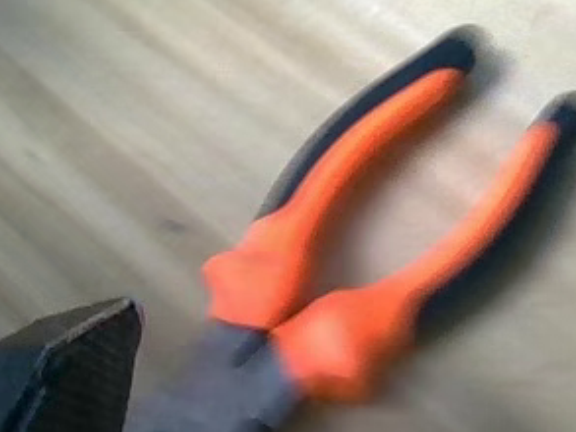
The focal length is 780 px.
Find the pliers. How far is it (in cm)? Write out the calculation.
Position in the image: (274, 354)
Endpoints: (244, 238), (390, 360)
Size in pixels = √((390 − 244)² + (360 − 238)²) = 190 px
Real size ≈ 4.1 cm
Depth = focal length × real size / size in pixels = 780 × 4.1 / 190 = 16.8 cm
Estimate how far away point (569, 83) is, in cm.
19.8
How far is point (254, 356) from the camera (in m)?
0.156
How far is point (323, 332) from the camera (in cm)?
15.7
